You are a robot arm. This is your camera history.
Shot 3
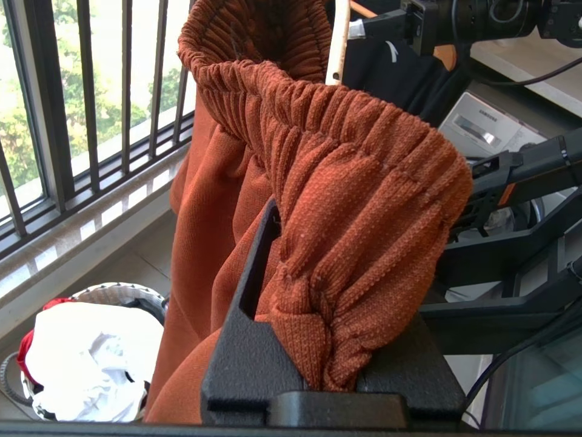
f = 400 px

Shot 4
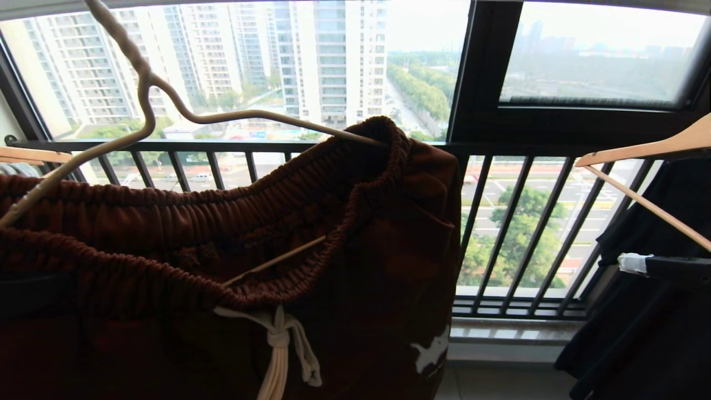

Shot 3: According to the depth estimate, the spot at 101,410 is 908 millimeters from the camera.
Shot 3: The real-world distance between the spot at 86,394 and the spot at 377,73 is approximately 992 millimeters.
